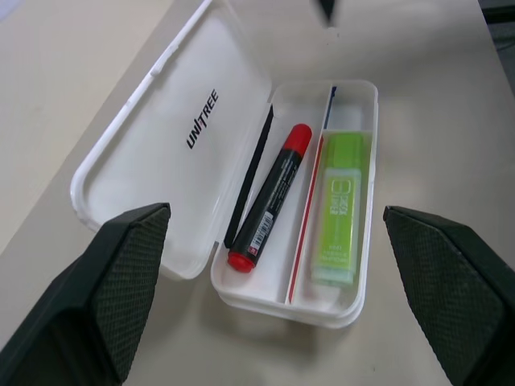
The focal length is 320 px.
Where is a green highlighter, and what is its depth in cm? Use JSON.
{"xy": [333, 264], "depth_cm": 17.2}
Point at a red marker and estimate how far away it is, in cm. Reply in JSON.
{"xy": [245, 251], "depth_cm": 18.3}
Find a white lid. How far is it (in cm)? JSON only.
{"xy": [142, 162], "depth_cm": 15.5}
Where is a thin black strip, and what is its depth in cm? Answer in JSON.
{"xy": [254, 162], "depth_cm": 24.0}
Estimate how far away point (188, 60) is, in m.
0.189
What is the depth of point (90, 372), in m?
0.061
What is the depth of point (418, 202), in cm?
19.7
